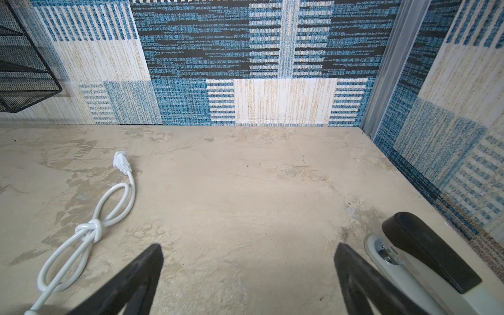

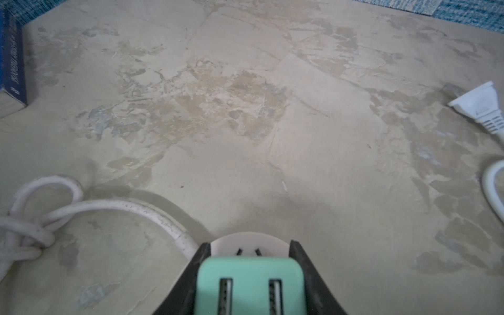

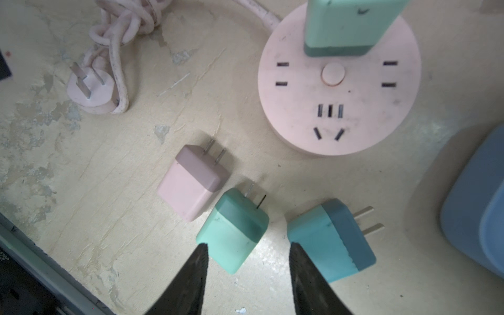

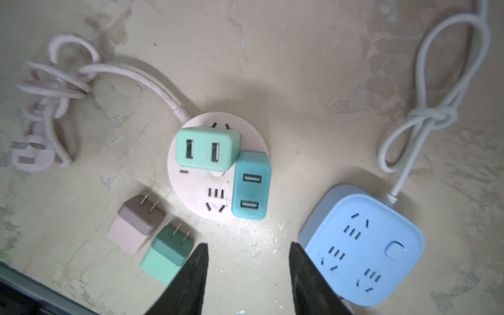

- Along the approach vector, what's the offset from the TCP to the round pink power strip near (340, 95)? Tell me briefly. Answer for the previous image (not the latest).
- 5.7 cm forward.
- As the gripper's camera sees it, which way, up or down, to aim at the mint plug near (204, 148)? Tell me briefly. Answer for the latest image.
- Shift up.
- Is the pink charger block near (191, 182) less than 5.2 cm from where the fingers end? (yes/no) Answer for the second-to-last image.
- No
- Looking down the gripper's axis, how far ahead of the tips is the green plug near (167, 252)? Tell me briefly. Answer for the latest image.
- The green plug near (167, 252): 6.6 cm.
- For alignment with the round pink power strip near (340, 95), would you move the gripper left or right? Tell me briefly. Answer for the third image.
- Easy: right.
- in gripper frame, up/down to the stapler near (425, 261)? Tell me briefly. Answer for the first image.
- Target offset 6.0 cm down.
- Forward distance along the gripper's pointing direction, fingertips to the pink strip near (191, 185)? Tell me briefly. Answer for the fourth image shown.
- Approximately 8.3 cm.
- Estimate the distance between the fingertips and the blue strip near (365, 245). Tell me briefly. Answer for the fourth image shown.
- It measures 14.0 cm.
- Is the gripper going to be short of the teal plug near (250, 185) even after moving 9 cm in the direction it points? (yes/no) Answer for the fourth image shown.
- No
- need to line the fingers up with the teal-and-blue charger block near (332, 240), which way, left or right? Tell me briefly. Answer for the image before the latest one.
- Confirmed: right.
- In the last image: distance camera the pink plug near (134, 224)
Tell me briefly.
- Roughly 18.8 cm from the viewpoint.
